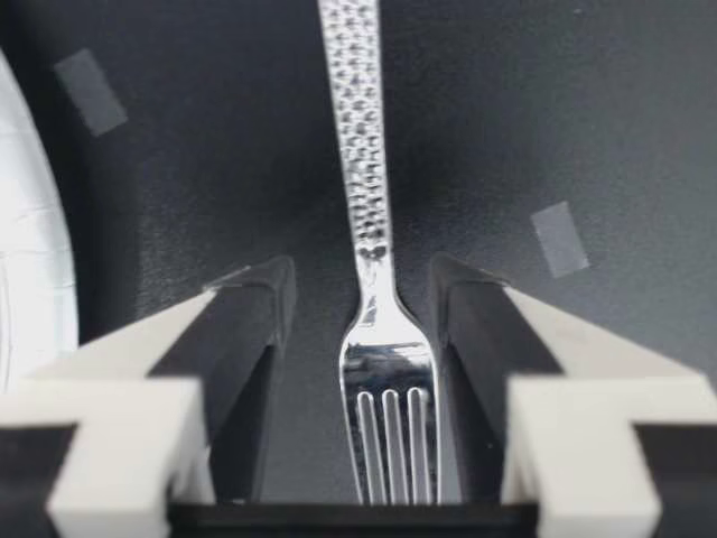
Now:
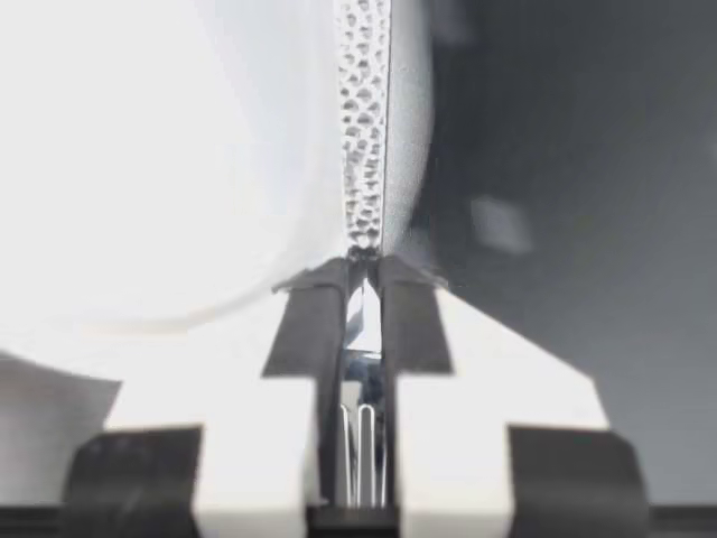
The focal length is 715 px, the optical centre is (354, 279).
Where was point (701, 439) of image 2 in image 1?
out of view
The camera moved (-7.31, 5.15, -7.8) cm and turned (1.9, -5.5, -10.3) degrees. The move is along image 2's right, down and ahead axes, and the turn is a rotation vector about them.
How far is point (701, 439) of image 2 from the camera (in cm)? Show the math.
In image 1: out of view, so can't triangulate
Estimated depth: about 26.3 cm
